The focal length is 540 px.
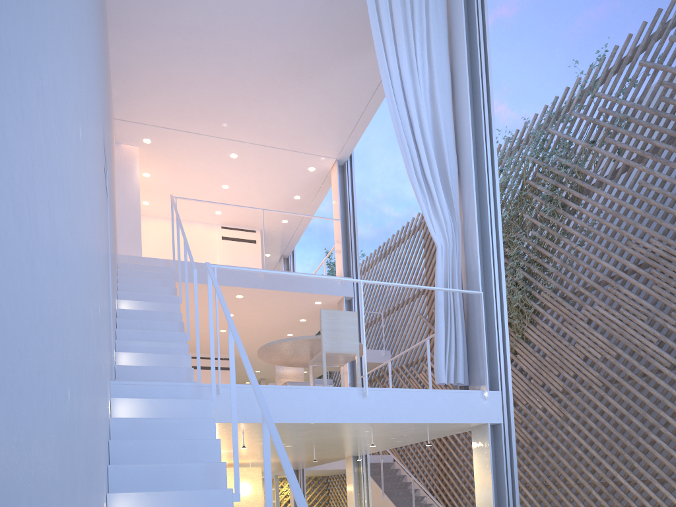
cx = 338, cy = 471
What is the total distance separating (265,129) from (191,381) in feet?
8.84

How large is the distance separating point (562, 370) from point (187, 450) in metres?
3.61

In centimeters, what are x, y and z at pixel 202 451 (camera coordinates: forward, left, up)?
(190, 47, 7)

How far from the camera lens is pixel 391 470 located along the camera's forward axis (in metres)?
6.57

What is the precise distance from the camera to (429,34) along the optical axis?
9.43 feet

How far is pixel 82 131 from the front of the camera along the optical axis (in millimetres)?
1148

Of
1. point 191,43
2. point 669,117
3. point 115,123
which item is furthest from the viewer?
point 115,123

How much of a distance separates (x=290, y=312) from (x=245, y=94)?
162 centimetres

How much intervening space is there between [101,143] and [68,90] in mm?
1274

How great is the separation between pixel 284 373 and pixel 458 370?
120cm

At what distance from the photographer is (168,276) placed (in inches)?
149

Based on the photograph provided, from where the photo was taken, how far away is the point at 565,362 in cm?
445

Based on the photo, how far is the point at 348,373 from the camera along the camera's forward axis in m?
4.49

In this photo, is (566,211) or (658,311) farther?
(566,211)

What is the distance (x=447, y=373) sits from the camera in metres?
2.82

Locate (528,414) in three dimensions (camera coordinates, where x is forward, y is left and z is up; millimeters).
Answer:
(4827, -1693, 512)

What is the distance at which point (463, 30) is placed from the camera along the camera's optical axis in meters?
2.81

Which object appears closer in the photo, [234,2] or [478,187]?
[478,187]

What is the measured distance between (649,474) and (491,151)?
2417mm

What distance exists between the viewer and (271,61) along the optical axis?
3.51m

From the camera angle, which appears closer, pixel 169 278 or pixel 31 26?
pixel 31 26

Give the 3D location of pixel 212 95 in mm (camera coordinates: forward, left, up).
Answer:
(3785, 876, 2624)

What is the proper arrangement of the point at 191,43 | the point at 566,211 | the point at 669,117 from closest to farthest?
the point at 191,43
the point at 669,117
the point at 566,211
